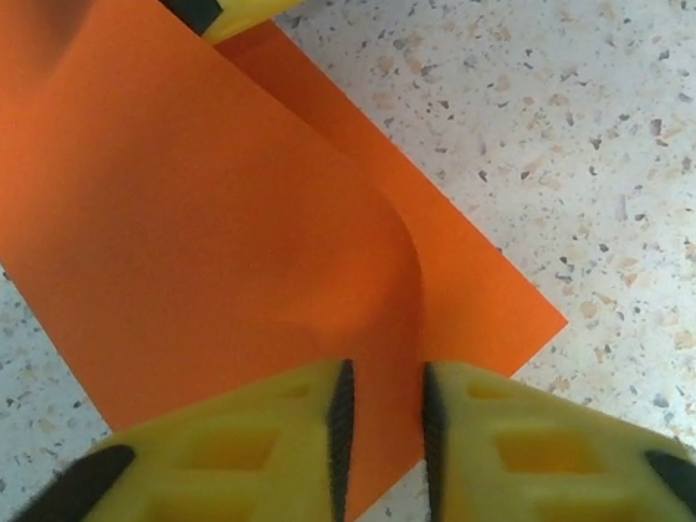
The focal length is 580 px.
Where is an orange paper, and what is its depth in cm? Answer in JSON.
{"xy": [208, 230], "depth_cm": 13.9}
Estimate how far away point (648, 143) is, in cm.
12.1
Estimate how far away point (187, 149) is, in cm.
14.3
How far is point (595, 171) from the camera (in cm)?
12.3
